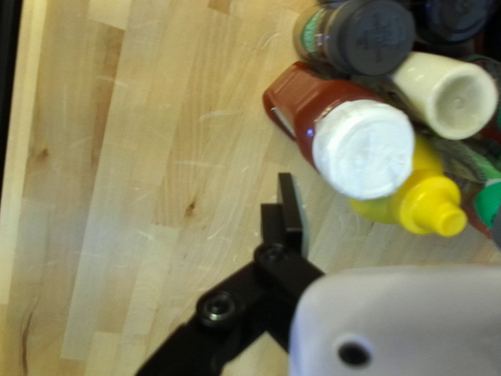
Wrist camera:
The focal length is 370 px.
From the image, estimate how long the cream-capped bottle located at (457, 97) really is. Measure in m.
Around 0.058 m long.
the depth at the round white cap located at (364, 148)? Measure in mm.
The round white cap located at (364, 148) sits about 189 mm away.
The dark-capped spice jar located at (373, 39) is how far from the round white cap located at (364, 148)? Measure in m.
Best guess: 0.065 m.
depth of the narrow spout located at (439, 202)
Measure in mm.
Estimated at 214 mm.
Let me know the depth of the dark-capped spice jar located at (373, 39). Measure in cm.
Roughly 20.4 cm from the viewpoint.
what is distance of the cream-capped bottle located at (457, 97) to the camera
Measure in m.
Estimated at 0.203 m.
